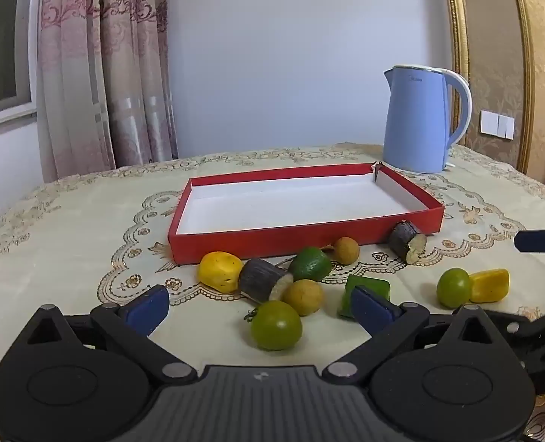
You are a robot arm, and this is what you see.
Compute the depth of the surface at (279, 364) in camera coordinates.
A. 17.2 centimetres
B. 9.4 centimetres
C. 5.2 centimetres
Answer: A. 17.2 centimetres
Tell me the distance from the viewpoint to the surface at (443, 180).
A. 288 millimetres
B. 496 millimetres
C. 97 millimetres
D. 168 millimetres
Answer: B. 496 millimetres
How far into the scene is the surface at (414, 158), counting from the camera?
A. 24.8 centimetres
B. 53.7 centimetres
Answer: B. 53.7 centimetres
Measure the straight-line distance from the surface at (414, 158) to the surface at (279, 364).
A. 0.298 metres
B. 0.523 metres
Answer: B. 0.523 metres
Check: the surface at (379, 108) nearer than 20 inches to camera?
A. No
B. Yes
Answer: A. No
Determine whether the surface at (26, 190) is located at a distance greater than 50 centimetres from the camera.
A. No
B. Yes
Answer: B. Yes
